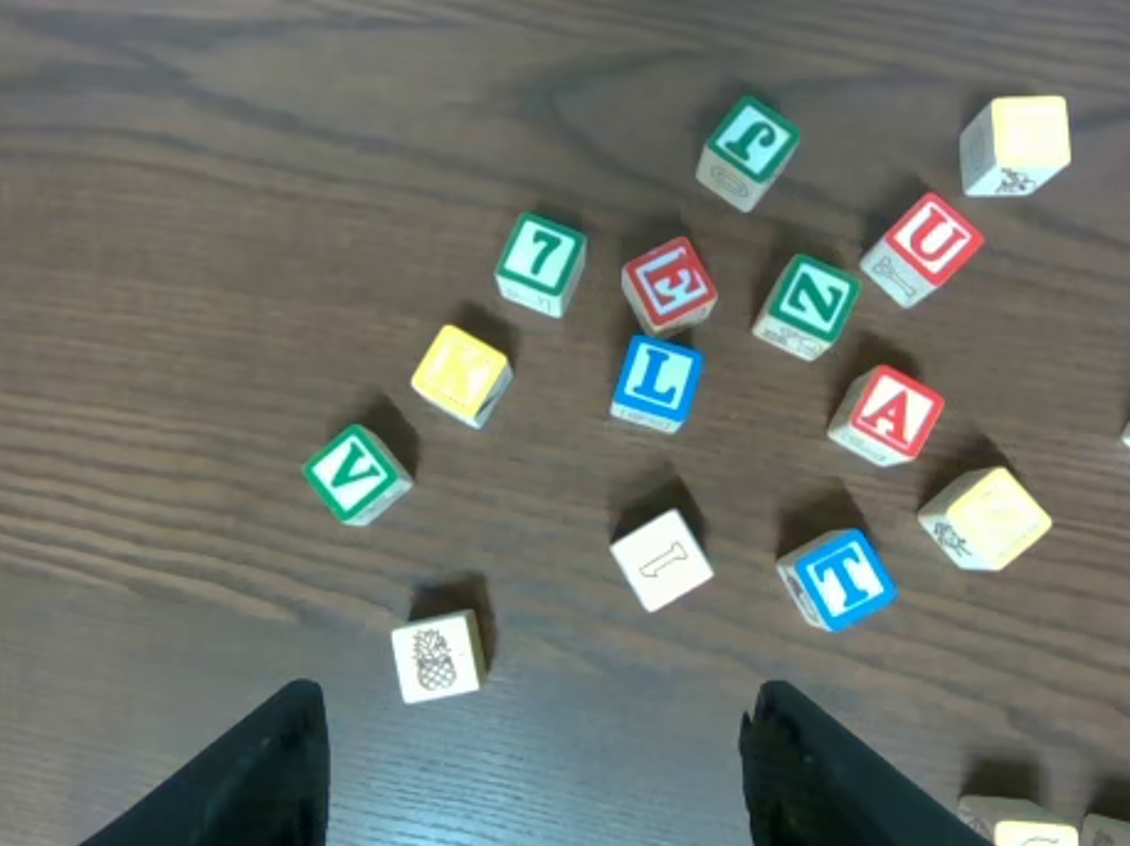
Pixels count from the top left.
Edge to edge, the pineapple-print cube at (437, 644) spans 3.4 cm.
